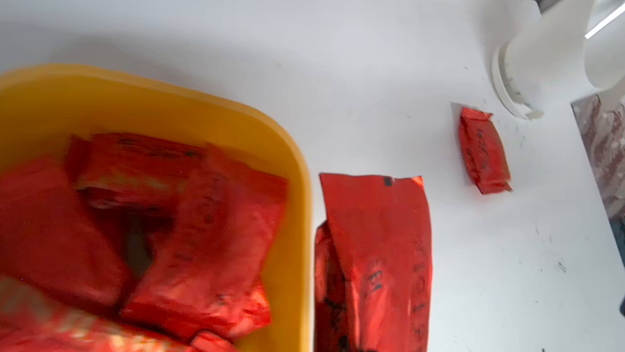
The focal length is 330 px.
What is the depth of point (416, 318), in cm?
11.0
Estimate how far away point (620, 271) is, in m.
0.540
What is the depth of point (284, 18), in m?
0.313
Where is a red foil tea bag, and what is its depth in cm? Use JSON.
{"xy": [481, 145], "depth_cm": 38.7}
